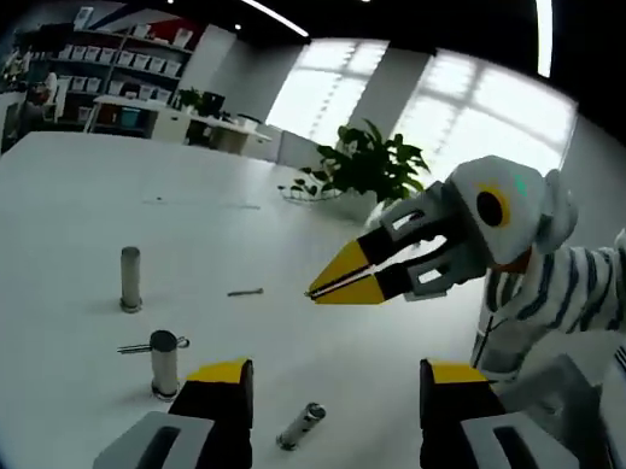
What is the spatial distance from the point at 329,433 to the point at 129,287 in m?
0.23

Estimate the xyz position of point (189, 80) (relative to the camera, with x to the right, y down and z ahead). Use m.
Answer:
(-2.493, -3.092, 3.960)

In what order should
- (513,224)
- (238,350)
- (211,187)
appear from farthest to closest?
(211,187) → (238,350) → (513,224)

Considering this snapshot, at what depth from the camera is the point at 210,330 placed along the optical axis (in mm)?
235

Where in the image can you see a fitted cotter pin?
(136, 345)

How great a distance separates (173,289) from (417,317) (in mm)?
424

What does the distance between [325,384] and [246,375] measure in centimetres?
17.7

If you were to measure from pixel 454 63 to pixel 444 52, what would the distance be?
0.21 metres

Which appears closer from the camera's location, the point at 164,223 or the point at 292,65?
the point at 164,223

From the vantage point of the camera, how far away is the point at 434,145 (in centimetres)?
231.7

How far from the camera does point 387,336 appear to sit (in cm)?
35.0

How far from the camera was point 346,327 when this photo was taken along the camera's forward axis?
1.107 feet

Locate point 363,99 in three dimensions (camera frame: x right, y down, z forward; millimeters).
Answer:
(596, -1686, 2797)

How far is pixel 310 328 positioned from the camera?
12.00 inches

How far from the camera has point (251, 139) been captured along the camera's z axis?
121.56 inches

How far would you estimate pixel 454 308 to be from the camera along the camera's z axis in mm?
568

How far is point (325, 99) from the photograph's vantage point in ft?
10.91

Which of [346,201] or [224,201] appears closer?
[224,201]
